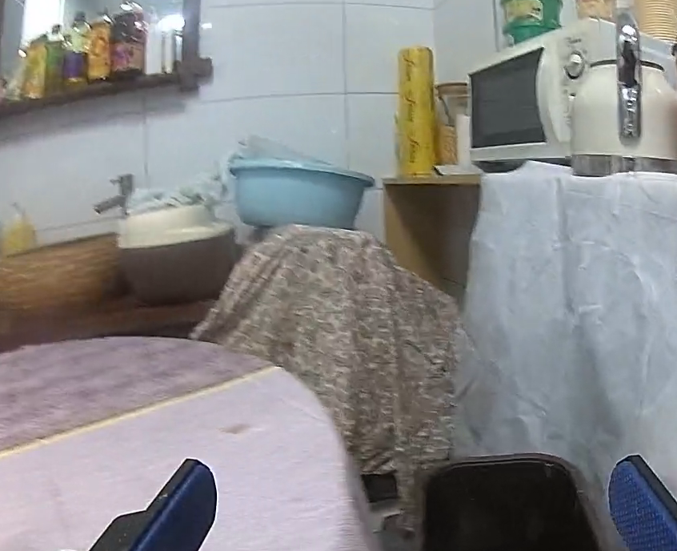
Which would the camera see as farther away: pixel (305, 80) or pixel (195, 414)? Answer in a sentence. Pixel (305, 80) is more distant.
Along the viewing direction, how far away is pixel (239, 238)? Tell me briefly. Depth: 119.3 cm.
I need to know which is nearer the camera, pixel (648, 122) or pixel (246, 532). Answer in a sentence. Pretty sure it's pixel (246, 532).
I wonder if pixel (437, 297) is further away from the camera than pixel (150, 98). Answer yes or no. no
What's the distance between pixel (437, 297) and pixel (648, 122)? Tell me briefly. About 67.8 cm, straight-line.
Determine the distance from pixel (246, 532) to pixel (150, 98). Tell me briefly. Close to 130.6 cm.
